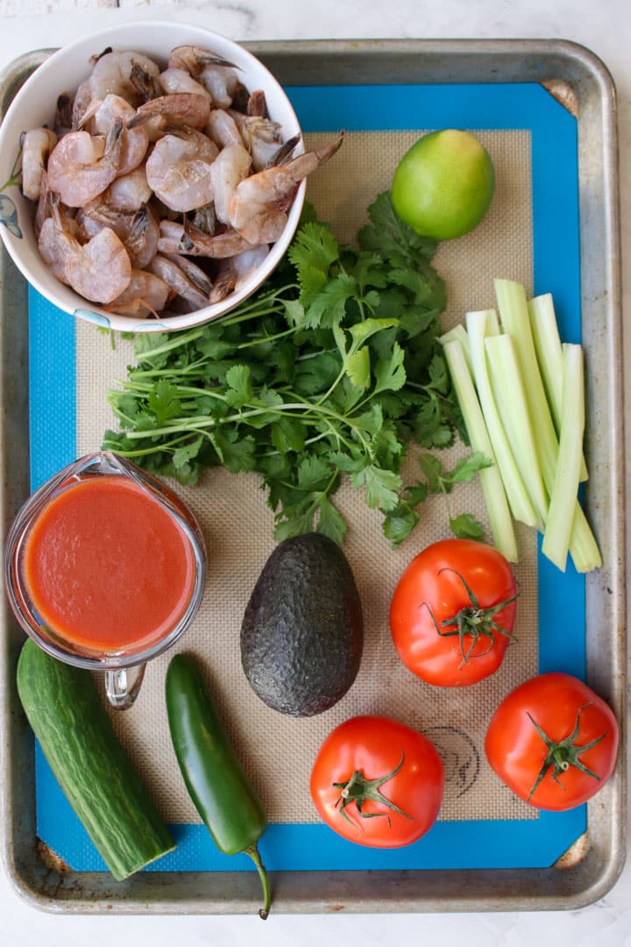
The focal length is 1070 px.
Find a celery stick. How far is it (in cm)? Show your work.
Position in the image: (541, 410)
Endpoints: (501, 280), (586, 569)
Span in the image = √((586 - 501)² + (569 - 280)²) = 301 px
True span ≈ 16.0 cm
Depth = focal length · true span / span in the image = 1070 · 16.0 / 301 = 56.9 cm
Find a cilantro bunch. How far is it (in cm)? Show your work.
Position in the image: (305, 380)
Endpoints: (138, 462), (443, 306)
Span in the image = √((443 - 138)² + (462 - 306)²) = 343 px
True span ≈ 17.5 cm
Depth = focal length · true span / span in the image = 1070 · 17.5 / 343 = 54.6 cm
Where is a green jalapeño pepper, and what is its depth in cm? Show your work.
Position in the image: (213, 768)
Endpoints: (171, 660), (268, 912)
Span in the image = √((268 - 171)² + (912 - 660)²) = 270 px
True span ≈ 13.9 cm
Depth = focal length · true span / span in the image = 1070 · 13.9 / 270 = 55.1 cm
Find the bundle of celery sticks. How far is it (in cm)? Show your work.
Position in the image: (526, 422)
Endpoints: (498, 280), (557, 566)
Span in the image = √((557 - 498)² + (566 - 280)²) = 292 px
True span ≈ 15.5 cm
Depth = focal length · true span / span in the image = 1070 · 15.5 / 292 = 56.8 cm
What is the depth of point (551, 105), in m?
0.576
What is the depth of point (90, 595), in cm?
50.7
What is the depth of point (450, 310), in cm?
57.6
